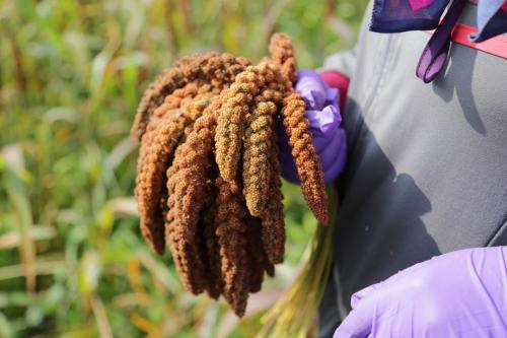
Looking through the camera, the bundle of seed heads at (223, 167) is about 59.2 centimeters away.
From the viewpoint of this photo, the purple latex glove at (317, 128) is 63.4 centimeters away.
The spot at pixel (234, 254) sits 64.6 centimeters from the camera.
Seen from the camera, of the spot at pixel (317, 96) and the spot at pixel (471, 115) the further one is the spot at pixel (317, 96).
As far as I can tell, the spot at pixel (195, 198) is 61.8 centimeters from the camera.
A string stretched from the spot at pixel (317, 96) to the purple latex glove at (317, 128) would measure 4.4 centimeters.
